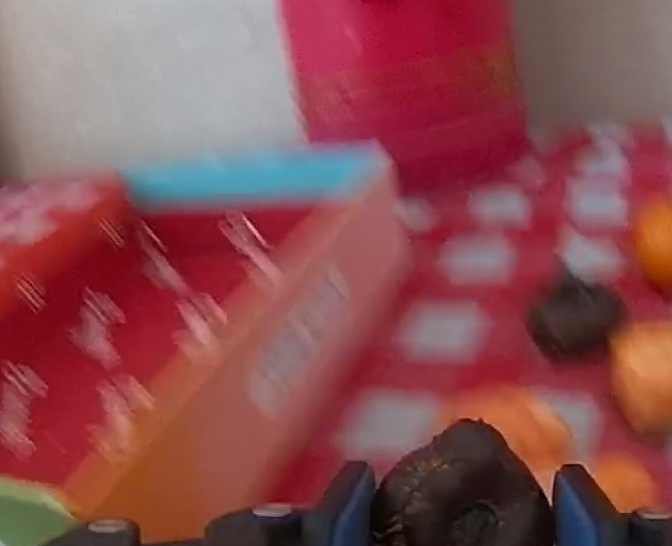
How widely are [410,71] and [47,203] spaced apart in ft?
1.28

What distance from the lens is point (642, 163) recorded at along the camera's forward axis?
0.43 metres

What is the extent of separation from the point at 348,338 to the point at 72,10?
54.1cm

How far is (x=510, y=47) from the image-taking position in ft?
1.47

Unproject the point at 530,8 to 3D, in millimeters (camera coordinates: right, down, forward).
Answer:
(138, -198, 519)

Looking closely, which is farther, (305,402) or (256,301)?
(305,402)

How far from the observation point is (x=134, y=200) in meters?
0.43

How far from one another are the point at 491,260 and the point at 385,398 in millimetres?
114

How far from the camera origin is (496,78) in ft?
1.45

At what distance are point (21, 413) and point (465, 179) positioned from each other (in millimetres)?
285

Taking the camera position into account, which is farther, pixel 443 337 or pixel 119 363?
pixel 119 363

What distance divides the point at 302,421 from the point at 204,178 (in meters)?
0.19

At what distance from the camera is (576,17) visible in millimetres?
508

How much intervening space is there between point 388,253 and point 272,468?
0.13 metres

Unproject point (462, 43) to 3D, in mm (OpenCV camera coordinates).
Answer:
(71, -135, 421)

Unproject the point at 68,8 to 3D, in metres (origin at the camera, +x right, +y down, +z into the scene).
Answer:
(-0.273, -0.260, 0.681)

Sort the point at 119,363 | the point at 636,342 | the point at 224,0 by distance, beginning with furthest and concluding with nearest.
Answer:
the point at 224,0 > the point at 119,363 > the point at 636,342

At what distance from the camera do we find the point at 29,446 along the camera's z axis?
0.30m

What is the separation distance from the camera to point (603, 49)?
0.51 metres

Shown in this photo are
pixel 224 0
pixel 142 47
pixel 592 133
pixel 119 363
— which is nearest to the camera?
pixel 119 363

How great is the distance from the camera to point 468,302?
333 millimetres

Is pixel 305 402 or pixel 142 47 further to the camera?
pixel 142 47

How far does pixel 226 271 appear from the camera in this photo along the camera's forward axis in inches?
16.36
